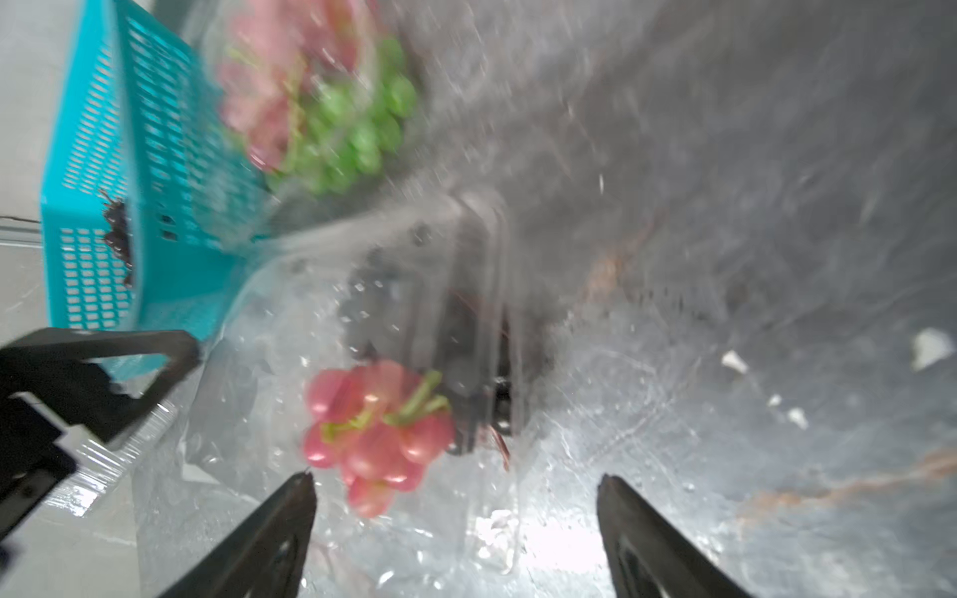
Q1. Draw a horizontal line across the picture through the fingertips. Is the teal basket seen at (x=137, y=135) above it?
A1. yes

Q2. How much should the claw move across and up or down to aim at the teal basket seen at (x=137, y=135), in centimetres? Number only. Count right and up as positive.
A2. -20.7, +8.0

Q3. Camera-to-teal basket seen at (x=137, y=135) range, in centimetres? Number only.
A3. 21.3

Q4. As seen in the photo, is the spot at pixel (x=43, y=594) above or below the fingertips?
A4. below

